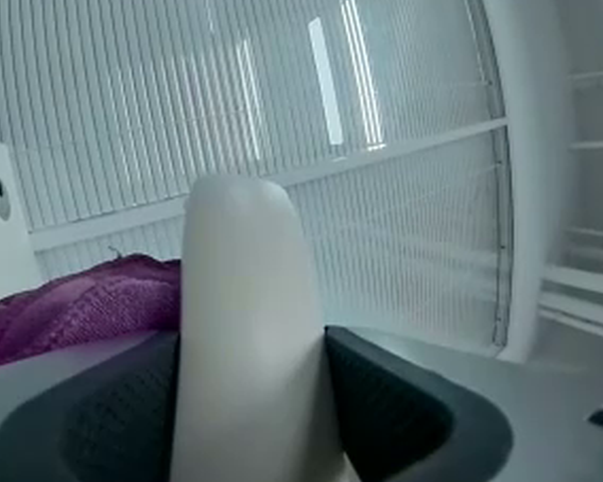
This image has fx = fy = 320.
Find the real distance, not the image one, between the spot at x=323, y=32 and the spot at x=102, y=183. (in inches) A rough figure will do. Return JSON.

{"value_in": 25}

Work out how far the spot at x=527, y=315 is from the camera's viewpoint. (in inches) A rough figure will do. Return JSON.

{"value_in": 63}

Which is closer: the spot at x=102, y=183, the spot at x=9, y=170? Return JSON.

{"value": "spot at x=9, y=170"}

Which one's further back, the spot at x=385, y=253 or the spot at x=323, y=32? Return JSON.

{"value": "spot at x=385, y=253"}

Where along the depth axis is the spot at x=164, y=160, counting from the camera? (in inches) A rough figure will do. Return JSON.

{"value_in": 23}

